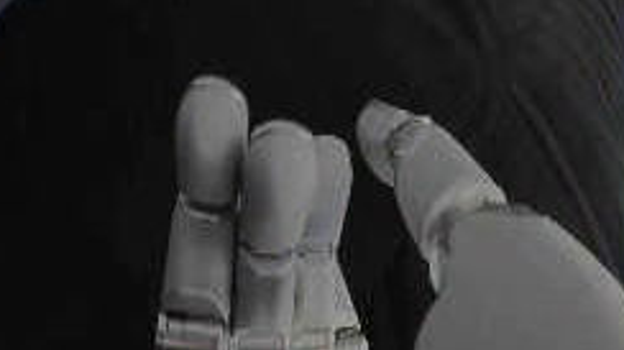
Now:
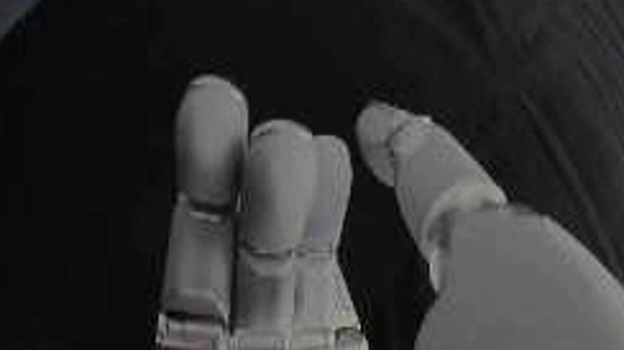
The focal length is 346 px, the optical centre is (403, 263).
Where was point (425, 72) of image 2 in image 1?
[415, 63]
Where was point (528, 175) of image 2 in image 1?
[522, 168]
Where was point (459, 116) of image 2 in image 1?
[454, 112]
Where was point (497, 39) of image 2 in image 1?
[488, 28]
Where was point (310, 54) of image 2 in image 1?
[296, 46]
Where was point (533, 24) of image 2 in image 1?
[524, 13]
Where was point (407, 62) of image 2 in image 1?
[396, 53]
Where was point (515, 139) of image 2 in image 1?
[506, 130]
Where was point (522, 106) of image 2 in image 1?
[514, 96]
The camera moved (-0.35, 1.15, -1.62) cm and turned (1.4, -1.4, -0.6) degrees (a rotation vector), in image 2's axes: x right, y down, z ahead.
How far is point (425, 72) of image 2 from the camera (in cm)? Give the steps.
Same point in image 1: (415, 63)
Lens distortion: too large to triangulate
Depth ≈ 84.3 cm
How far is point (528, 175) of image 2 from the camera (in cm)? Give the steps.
Same point in image 1: (522, 168)
Lens distortion: too large to triangulate
Depth ≈ 105.8 cm
